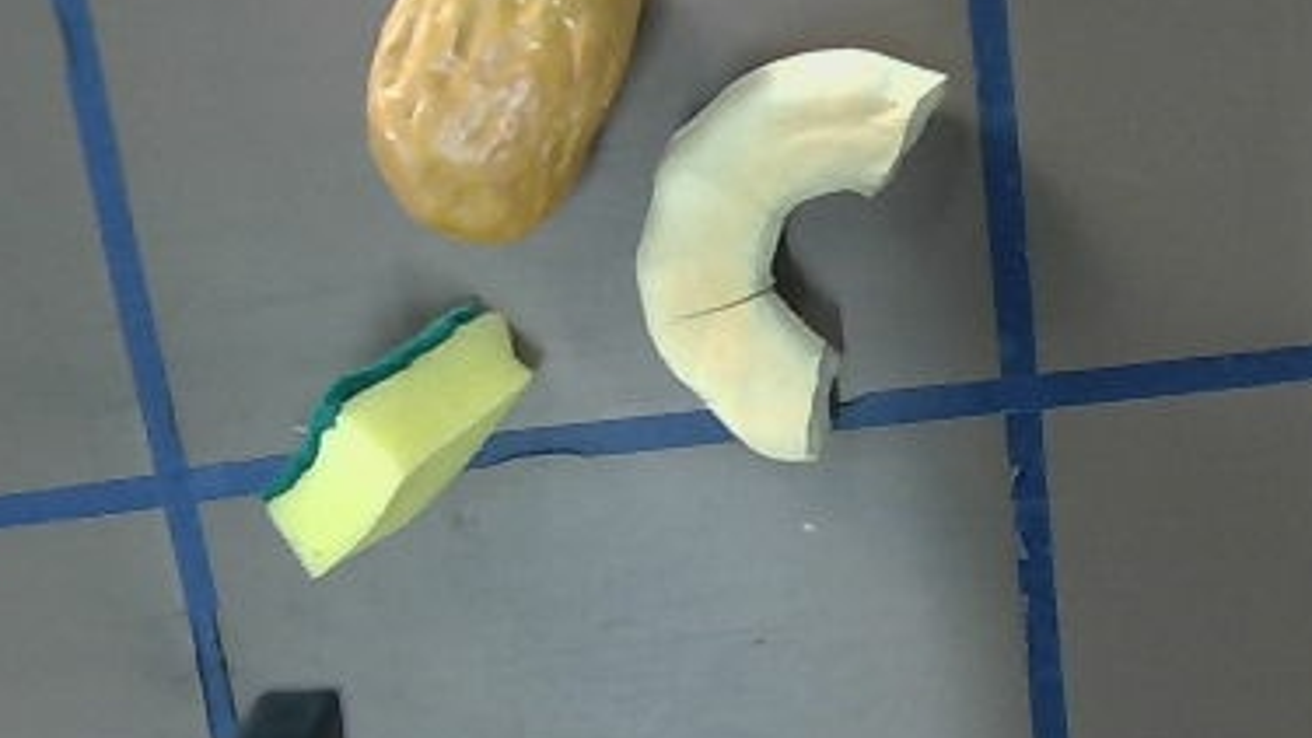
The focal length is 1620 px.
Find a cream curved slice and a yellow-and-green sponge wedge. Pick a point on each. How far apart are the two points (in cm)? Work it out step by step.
Cream curved slice: pixel (820, 120), depth ≈ 38.7 cm
Yellow-and-green sponge wedge: pixel (407, 417), depth ≈ 40.2 cm
Difference in the image plane ≈ 12.4 cm
Depth difference = 40.2 − 38.7 = 1.5 cm
Total distance = √(difference in the image plane² + depth difference²) = √(12.4² + 1.5²) = 12.5 cm
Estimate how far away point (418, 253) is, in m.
0.437
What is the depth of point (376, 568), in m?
0.457
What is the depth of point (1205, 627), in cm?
43.6
